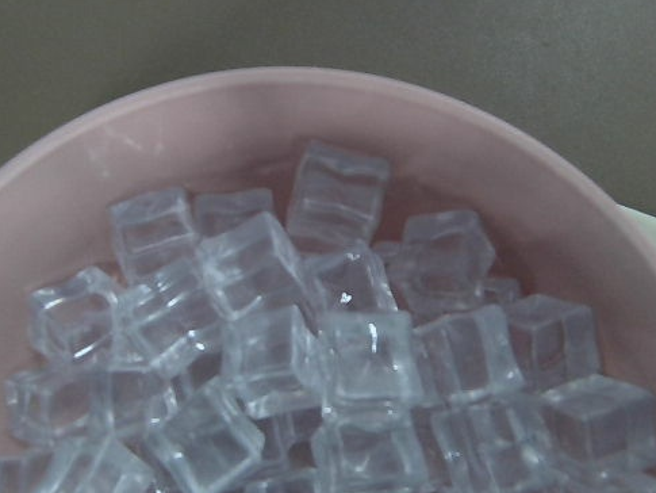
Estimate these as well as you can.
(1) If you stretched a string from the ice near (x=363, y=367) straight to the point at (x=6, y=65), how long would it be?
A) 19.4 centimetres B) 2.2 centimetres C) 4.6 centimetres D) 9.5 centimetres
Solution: A
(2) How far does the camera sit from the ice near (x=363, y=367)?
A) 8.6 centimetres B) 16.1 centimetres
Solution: B
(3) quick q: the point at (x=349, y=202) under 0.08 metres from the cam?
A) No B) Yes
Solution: A
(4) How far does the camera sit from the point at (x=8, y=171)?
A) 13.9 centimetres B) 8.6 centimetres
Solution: A
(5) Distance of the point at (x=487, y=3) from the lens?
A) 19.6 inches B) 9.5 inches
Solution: B
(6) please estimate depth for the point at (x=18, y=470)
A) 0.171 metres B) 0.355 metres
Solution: A
